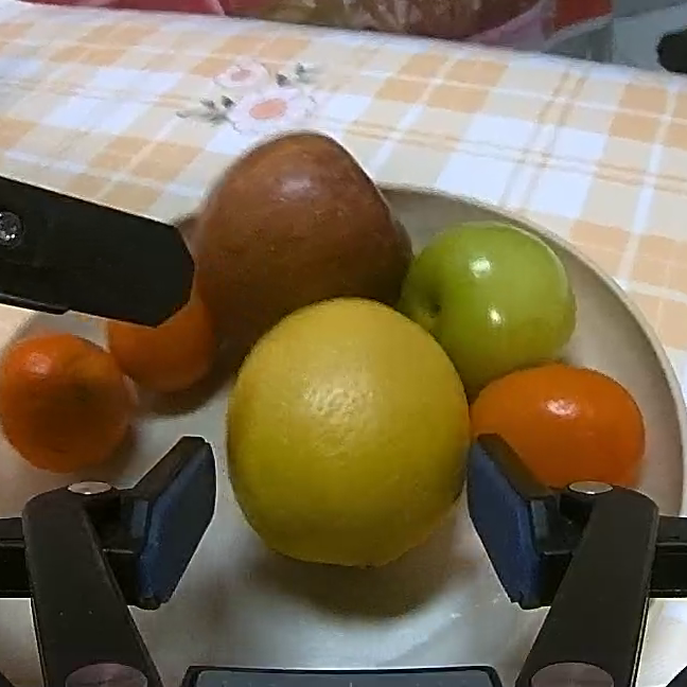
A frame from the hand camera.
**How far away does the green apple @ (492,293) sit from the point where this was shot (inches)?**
It's 7.5 inches away.

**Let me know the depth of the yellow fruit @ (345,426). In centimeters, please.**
Around 15.4 centimeters.

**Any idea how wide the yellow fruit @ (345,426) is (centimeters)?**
Best guess: 5.1 centimeters.

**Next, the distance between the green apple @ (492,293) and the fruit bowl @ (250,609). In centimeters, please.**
Roughly 9.8 centimeters.

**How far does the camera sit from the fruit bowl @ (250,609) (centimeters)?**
It's 18.1 centimeters away.

